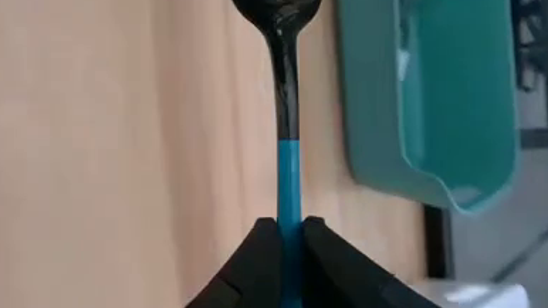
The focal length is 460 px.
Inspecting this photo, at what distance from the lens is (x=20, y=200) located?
0.175 m

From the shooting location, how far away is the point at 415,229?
1.373 ft

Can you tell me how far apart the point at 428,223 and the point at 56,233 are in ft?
1.116

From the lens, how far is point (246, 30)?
0.884 feet

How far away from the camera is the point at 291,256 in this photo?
0.096 meters

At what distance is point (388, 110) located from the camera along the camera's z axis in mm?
301

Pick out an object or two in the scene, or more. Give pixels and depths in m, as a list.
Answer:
- dark fork (283, 68): 0.109 m

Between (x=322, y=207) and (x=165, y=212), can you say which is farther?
(x=322, y=207)

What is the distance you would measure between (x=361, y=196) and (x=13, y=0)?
10.37 inches

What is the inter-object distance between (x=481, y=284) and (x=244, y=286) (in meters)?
0.356

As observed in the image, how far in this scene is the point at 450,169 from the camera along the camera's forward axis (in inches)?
15.45

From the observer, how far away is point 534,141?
2450 mm

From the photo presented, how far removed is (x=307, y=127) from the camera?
1.012ft

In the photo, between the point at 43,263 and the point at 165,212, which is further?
the point at 165,212

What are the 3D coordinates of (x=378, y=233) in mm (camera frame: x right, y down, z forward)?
(83, 64, 373)

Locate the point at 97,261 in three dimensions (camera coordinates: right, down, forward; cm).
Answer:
(-7.7, 4.7, 19.7)

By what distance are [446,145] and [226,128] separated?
23.2 centimetres

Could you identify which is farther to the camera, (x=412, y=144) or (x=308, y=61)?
(x=412, y=144)
